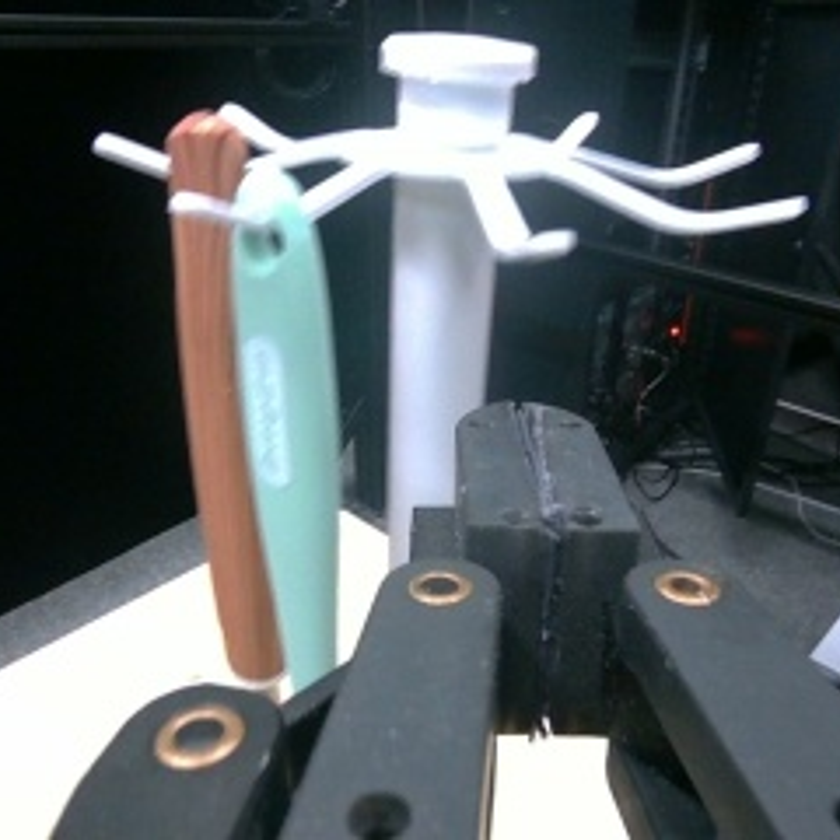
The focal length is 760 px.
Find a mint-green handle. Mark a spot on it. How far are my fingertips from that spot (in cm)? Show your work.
Where the fingertips would meet: pixel (509, 477), depth ≈ 11.2 cm
Mint-green handle: pixel (285, 316), depth ≈ 10.7 cm
Forward = object depth - fingertip depth = 10.7 - 11.2 = -0.5 cm
Right of the fingertips ≈ -3.2 cm
Down from the fingertips ≈ -2.3 cm
Distance = √(forward² + right² + down²) = √((-0.5)² + (-3.2)² + (-2.3)²) = 4.0 cm
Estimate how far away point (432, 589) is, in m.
0.073
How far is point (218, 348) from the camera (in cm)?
13.1
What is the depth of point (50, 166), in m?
1.167
